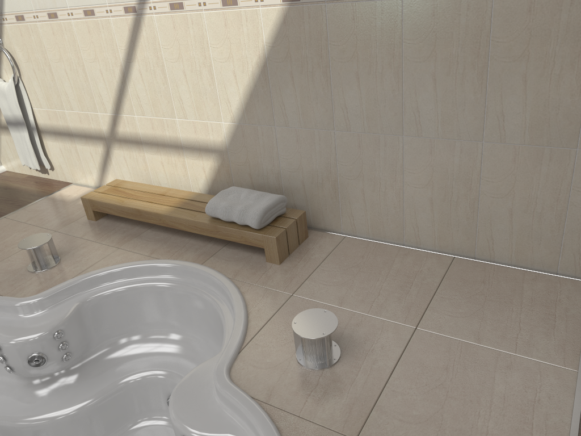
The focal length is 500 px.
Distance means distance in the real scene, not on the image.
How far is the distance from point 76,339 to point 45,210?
115 centimetres

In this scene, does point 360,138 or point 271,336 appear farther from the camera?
point 360,138

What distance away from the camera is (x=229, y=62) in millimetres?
2266

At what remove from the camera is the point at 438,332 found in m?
1.70

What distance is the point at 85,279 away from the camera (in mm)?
2234

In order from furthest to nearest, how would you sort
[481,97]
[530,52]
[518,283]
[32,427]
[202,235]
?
[202,235] > [32,427] > [518,283] > [481,97] > [530,52]

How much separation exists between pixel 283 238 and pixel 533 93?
43.3 inches

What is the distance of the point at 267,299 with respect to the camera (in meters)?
1.97

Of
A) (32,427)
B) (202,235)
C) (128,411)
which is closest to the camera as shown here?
(32,427)

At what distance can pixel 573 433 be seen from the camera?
131 cm

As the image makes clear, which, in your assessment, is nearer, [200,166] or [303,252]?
[303,252]

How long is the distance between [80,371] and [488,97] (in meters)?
2.03

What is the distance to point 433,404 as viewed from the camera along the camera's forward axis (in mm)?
1441

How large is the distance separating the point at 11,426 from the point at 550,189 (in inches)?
91.2

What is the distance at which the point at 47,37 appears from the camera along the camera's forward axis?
2831 millimetres

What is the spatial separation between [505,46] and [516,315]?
91cm

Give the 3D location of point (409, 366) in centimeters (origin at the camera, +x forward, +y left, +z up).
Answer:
(158, -38, -47)

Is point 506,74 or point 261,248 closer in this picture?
point 506,74

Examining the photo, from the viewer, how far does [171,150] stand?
8.95 feet

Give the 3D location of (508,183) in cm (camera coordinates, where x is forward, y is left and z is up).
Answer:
(186, -81, 13)

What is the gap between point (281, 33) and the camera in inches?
81.4

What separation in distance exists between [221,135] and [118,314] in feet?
3.20

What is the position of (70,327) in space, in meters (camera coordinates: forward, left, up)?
(2.13, 0.93, -0.46)
